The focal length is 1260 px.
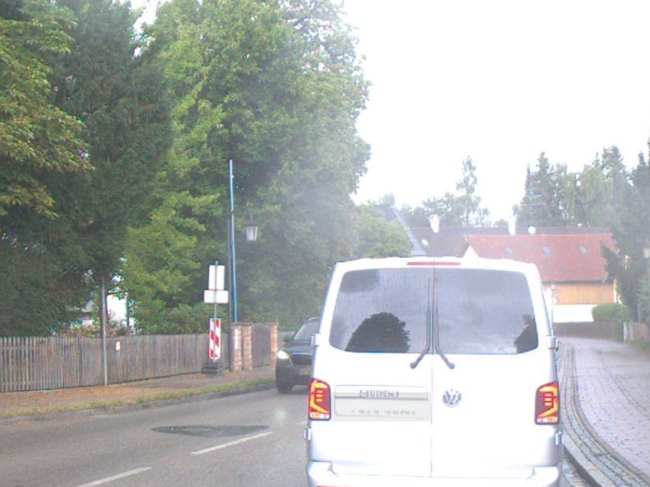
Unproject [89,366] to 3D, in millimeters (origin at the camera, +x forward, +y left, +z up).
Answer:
(26119, 4905, -2443)

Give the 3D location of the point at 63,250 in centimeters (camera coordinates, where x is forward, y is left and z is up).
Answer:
(2463, 512, -12)

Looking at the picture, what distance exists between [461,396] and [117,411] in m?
13.3

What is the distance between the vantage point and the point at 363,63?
55.7m

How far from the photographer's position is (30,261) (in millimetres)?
24031

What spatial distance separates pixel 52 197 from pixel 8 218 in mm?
1847

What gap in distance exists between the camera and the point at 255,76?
44.2 meters

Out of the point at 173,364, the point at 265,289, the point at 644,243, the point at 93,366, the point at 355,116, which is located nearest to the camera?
the point at 93,366

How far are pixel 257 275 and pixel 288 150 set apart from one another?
423 centimetres

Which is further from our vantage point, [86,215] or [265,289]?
[265,289]

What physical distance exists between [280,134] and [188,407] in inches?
839

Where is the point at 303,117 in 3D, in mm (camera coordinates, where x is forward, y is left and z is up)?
(43843, 724, 4138)

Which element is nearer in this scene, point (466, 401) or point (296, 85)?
point (466, 401)

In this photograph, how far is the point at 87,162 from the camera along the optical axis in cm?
2328

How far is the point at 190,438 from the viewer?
16269 millimetres

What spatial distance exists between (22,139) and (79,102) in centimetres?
333

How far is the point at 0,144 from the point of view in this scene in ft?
64.2

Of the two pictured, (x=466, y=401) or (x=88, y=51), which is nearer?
(x=466, y=401)

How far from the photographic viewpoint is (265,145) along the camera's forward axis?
43.2 m

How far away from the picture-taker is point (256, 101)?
144 ft

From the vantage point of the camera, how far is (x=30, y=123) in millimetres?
20374

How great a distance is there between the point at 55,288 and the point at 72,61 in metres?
4.23

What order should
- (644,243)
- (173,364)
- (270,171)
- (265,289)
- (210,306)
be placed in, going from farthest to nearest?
1. (644,243)
2. (270,171)
3. (265,289)
4. (210,306)
5. (173,364)
